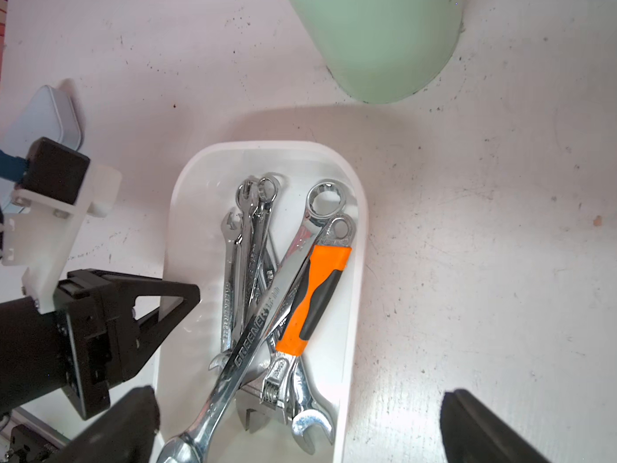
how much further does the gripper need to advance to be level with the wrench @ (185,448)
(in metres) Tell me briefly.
The along-axis distance from the fingertips to the wrench @ (185,448) works out to 0.078m.
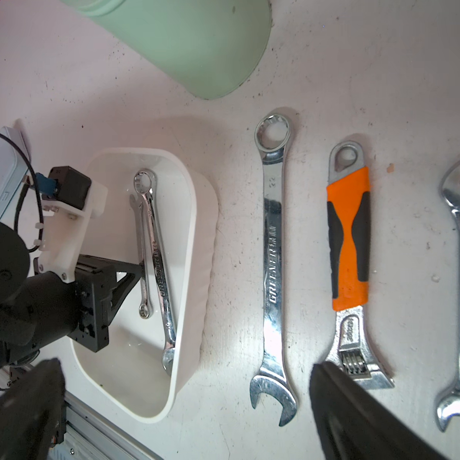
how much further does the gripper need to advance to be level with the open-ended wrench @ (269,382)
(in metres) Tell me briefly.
The along-axis distance from the fingertips to the open-ended wrench @ (269,382) works out to 0.094m.
